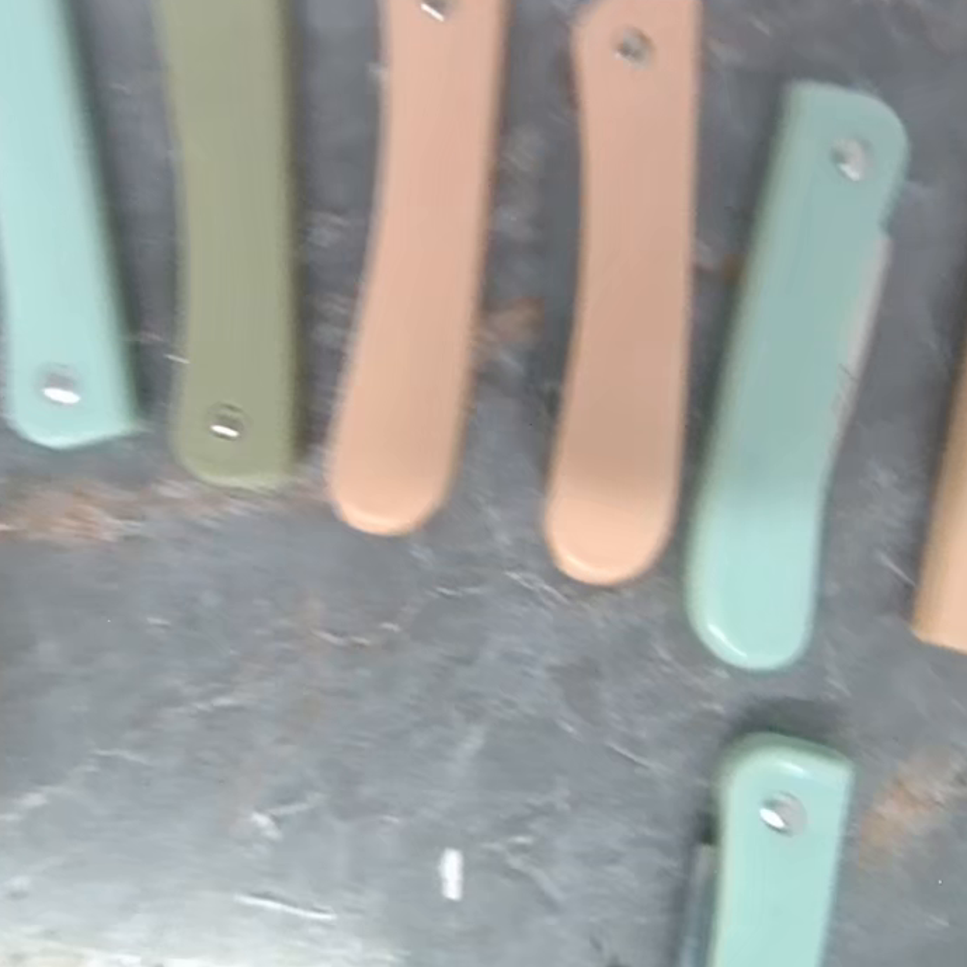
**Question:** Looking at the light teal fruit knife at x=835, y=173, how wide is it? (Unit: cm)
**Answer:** 2.4 centimetres

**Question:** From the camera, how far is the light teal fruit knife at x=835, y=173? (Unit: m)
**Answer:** It's about 0.169 metres away.

